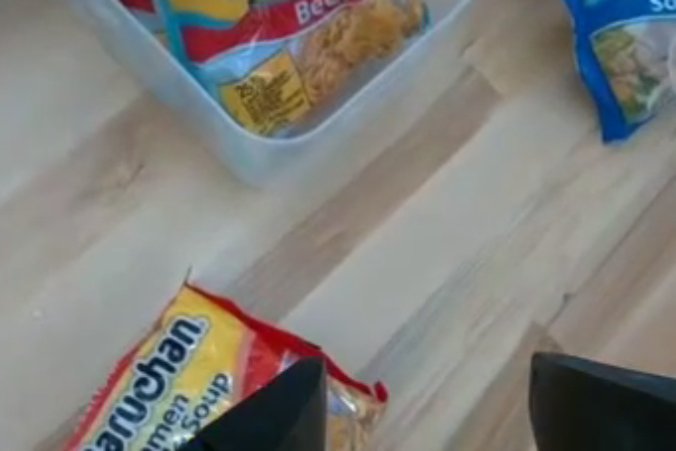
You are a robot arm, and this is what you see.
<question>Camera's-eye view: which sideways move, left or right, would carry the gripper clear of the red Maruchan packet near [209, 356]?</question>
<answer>right</answer>
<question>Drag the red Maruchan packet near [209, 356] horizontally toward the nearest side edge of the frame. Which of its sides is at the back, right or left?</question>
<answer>right</answer>
